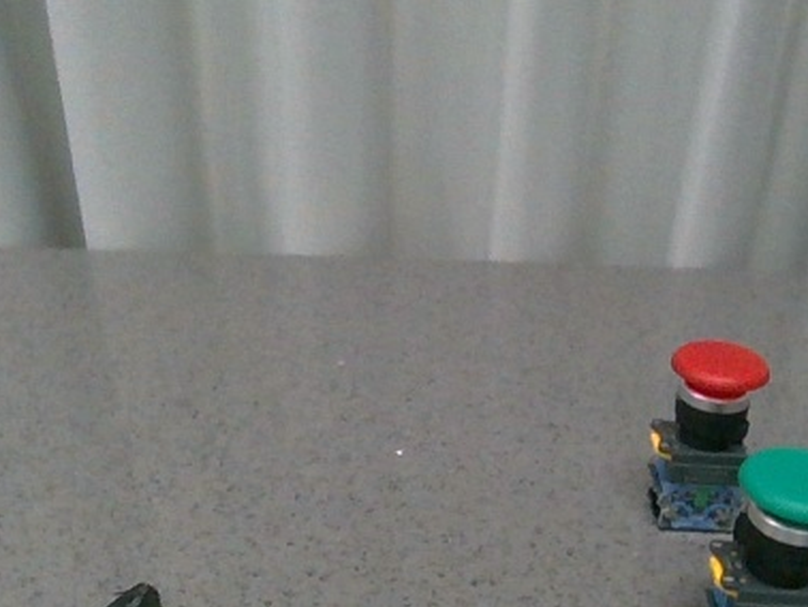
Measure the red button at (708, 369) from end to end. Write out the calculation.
Actual span ≈ 3.6 cm
Edges: (674, 369), (768, 369)
Span in the image = 768 − 674 = 94 px
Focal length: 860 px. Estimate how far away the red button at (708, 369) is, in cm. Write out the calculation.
Distance from the camera = focal length × actual span / span in the image = 860 × 3.6 / 94 = 32.9 cm
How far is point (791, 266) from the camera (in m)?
0.690
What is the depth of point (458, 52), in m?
0.618
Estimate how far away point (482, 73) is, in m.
0.617
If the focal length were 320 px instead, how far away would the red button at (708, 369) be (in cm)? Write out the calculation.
Distance from the camera = focal length × actual span / span in the image = 320 × 3.6 / 94 = 12.3 cm
